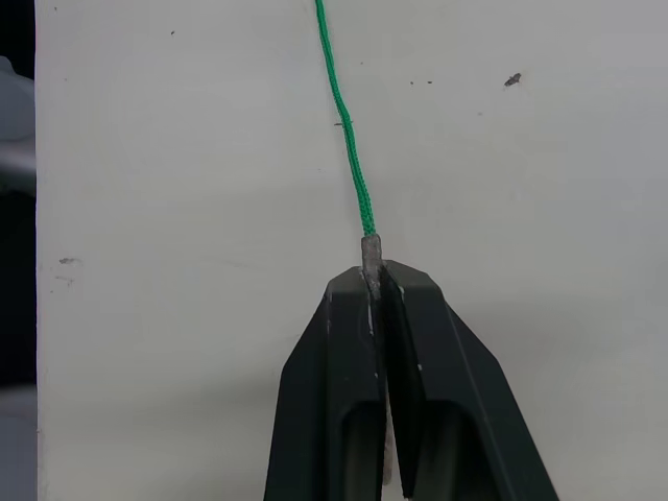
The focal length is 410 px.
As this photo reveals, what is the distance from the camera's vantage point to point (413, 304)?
0.074 meters

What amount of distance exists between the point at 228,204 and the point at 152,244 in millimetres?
26

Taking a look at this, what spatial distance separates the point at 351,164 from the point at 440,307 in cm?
6.8

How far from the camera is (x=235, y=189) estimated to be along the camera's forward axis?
0.128 metres

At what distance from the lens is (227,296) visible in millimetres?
118

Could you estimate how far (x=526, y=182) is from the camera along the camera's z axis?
127 mm

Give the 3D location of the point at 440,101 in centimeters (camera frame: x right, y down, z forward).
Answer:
(3.6, -4.8, 13.6)

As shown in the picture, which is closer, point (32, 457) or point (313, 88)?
point (32, 457)

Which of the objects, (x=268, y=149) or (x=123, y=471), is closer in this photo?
(x=123, y=471)

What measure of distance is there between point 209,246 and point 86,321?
4.1 centimetres

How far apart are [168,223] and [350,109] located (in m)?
0.069

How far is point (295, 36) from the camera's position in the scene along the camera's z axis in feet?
0.478

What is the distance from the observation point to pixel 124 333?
11.5 centimetres

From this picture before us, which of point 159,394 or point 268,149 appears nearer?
point 159,394

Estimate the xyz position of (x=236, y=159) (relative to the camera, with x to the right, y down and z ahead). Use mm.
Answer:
(-31, -28, 131)

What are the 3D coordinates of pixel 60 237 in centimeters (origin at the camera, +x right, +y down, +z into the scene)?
(-8.4, -0.3, 12.5)

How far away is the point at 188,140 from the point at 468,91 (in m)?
0.095

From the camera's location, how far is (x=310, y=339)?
0.238ft

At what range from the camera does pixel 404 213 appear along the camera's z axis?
0.123m

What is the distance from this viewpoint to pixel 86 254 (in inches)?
4.84
